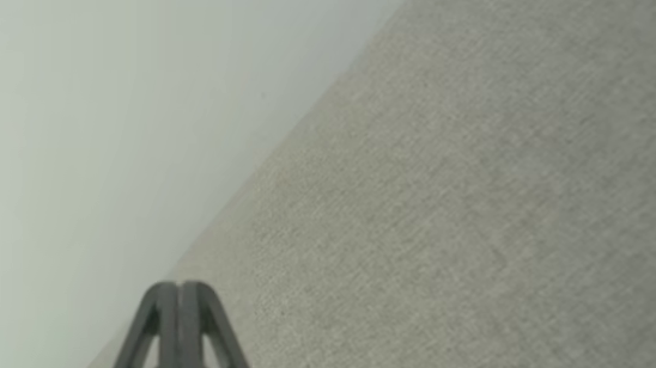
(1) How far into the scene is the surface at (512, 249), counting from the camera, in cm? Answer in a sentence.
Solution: Seen from the camera, the surface at (512, 249) lies at a depth of 21.5 centimetres.
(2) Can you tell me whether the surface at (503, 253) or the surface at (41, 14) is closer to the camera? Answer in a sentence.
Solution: Between the surface at (503, 253) and the surface at (41, 14), the one that comes first in depth is the surface at (503, 253).
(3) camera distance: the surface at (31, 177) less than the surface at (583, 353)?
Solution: no
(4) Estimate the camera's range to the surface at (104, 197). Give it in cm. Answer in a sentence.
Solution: The surface at (104, 197) is at a depth of 62.7 centimetres.
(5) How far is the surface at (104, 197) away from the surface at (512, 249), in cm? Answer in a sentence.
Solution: The surface at (104, 197) and the surface at (512, 249) are 51.2 centimetres apart.
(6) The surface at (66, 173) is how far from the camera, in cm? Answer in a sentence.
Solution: The camera is separated from the surface at (66, 173) by 60.5 centimetres.
